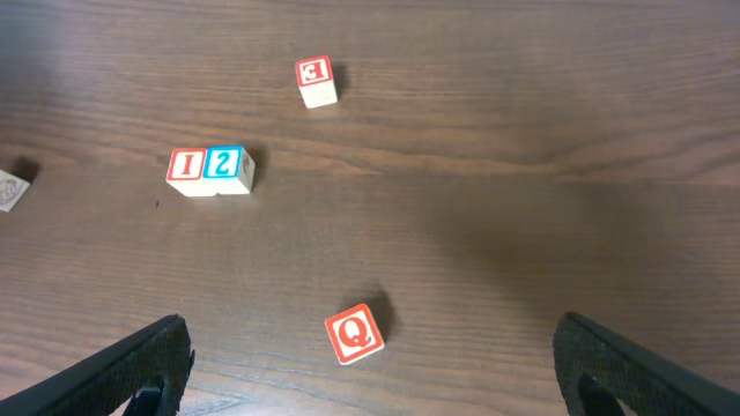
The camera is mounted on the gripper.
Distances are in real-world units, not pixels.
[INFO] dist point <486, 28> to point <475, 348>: 297mm.
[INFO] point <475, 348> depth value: 259mm.
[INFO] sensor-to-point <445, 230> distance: 293mm.
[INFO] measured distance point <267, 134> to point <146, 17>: 227mm.
